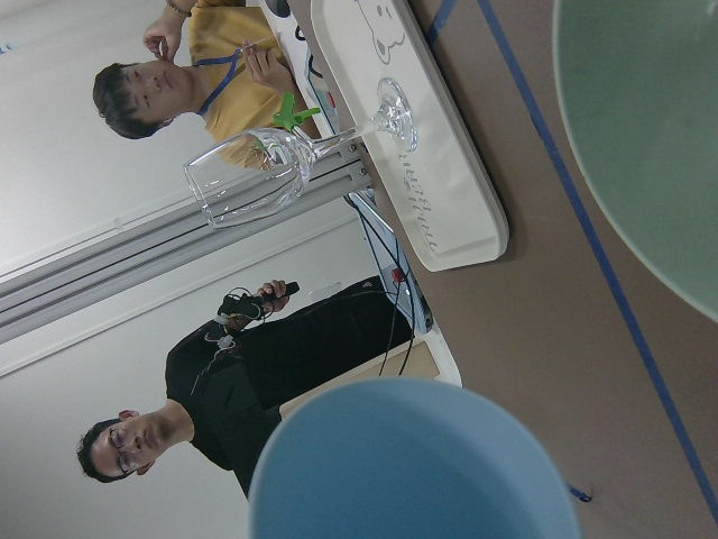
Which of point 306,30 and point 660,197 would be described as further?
point 306,30

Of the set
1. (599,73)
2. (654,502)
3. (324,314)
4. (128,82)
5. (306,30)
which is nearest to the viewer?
(599,73)

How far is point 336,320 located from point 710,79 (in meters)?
1.46

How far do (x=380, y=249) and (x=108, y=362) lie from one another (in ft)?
5.40

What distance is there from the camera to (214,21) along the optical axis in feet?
4.70

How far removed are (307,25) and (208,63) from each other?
0.96 metres

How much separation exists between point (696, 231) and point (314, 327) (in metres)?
1.47

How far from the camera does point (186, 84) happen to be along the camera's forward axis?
146.7cm

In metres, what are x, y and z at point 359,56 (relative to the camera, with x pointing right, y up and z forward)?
(0.000, 0.211, 0.511)

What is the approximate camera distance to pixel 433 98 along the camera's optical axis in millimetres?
397

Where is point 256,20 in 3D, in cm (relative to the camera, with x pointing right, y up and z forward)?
(-27.8, 67.9, 140.6)

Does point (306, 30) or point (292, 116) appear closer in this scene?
point (306, 30)

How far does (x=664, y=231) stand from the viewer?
172 mm

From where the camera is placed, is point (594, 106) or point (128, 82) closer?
point (594, 106)

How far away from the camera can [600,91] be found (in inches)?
6.80

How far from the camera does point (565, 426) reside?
1.437 ft

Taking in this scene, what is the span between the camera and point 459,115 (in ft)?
1.21

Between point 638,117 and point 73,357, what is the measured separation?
246.9 centimetres

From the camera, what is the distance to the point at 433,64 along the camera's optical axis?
366mm

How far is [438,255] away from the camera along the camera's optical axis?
543 millimetres

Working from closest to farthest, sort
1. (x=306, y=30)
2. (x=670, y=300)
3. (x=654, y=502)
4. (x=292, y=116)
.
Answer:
1. (x=670, y=300)
2. (x=654, y=502)
3. (x=306, y=30)
4. (x=292, y=116)

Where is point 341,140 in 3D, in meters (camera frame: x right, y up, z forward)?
(-0.016, 0.118, 0.469)

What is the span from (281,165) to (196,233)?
0.23 meters
